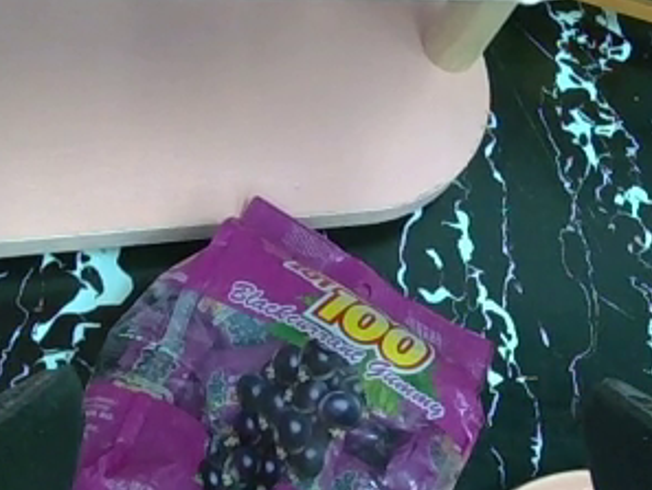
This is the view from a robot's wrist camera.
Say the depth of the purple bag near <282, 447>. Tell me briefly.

Maybe 0.308 m.

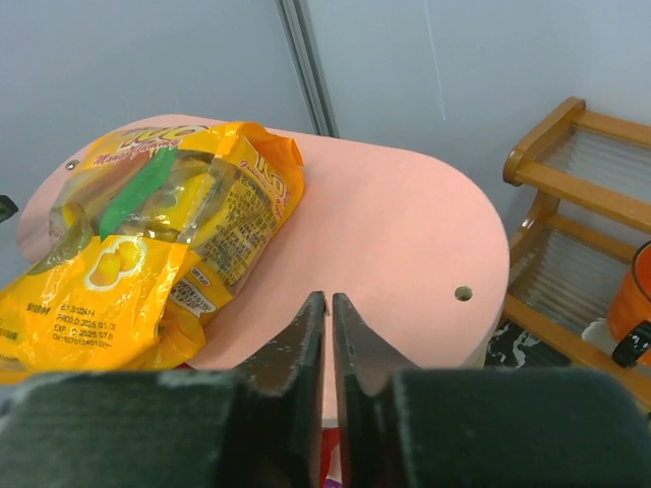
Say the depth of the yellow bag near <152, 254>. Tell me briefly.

Maybe 0.162 m.

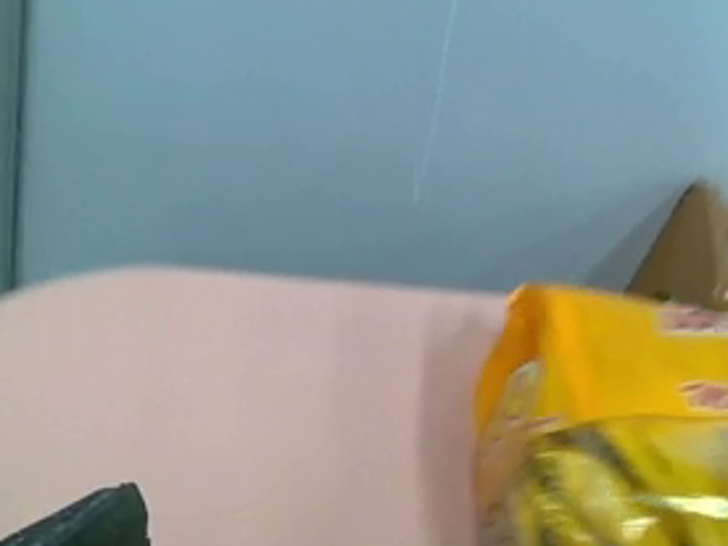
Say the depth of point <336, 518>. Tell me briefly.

Maybe 0.276 m.

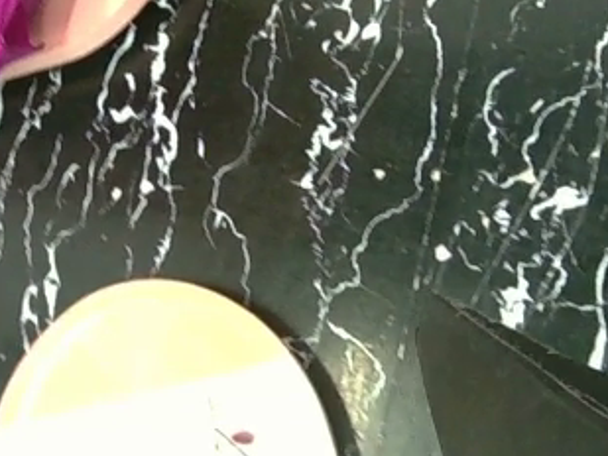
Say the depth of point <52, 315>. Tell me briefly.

Maybe 0.439 m.

